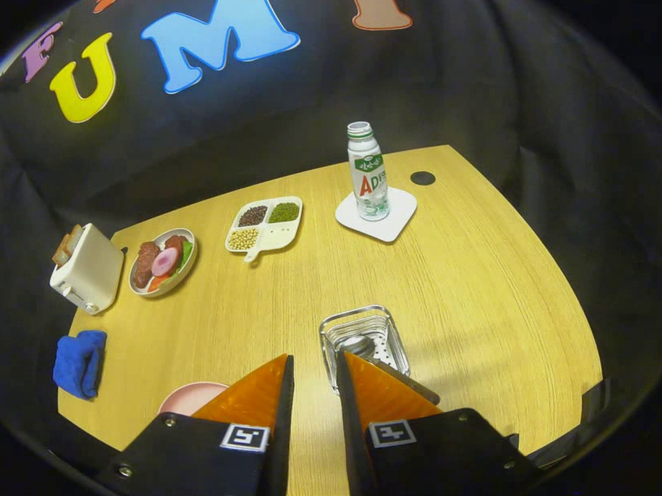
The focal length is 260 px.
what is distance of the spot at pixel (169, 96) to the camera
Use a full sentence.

The spot at pixel (169, 96) sits 18.2 in from the camera.

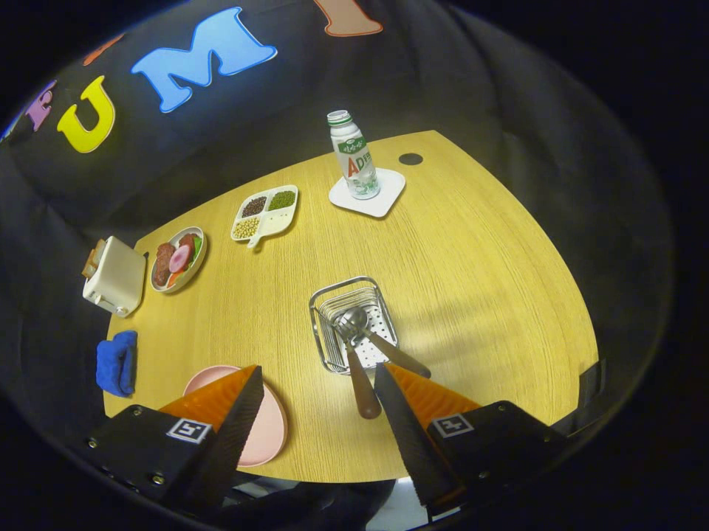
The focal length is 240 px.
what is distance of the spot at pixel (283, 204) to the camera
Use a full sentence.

The spot at pixel (283, 204) sits 19.3 in from the camera.

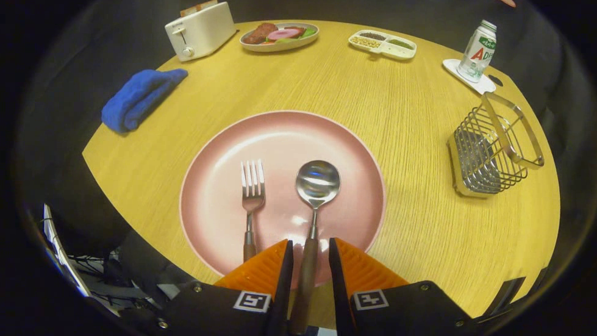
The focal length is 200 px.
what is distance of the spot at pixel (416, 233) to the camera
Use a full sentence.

The spot at pixel (416, 233) sits 5.8 in from the camera.

